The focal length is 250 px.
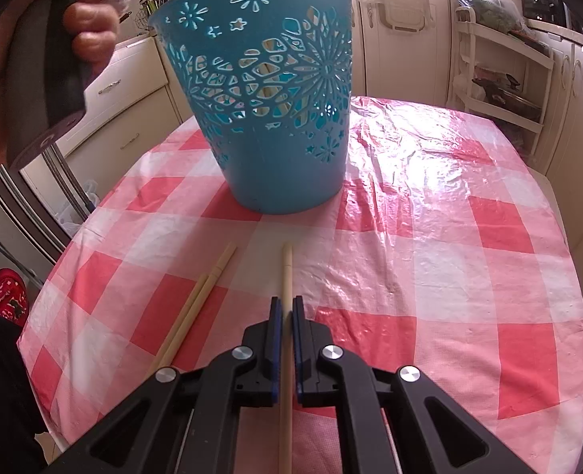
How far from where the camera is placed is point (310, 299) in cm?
13.2

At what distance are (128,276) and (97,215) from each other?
138mm

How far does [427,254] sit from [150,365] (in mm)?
183

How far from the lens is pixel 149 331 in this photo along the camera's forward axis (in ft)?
0.421

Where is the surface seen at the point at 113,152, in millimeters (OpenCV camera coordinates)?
(-878, -428, 931)

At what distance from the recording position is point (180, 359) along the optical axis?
115 millimetres

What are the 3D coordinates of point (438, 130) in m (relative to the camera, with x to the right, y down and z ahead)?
(0.178, -0.131, 0.240)

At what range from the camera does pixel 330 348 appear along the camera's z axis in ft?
0.260

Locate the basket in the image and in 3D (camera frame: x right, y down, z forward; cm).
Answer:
[280, 170], at (-0.7, -4.2, 14.9)

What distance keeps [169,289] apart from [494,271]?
21.8cm

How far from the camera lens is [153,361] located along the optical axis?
113 millimetres

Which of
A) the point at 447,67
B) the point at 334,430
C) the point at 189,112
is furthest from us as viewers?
the point at 189,112

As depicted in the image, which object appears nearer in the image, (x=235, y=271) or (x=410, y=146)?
(x=235, y=271)

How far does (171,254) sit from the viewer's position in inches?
6.73

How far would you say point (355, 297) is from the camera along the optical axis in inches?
5.08

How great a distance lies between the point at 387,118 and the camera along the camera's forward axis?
0.269 meters

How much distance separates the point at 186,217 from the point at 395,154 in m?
0.201

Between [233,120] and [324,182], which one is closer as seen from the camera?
[233,120]

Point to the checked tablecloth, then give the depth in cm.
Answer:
(428,258), 13.6 cm

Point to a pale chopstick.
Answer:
(287,274)
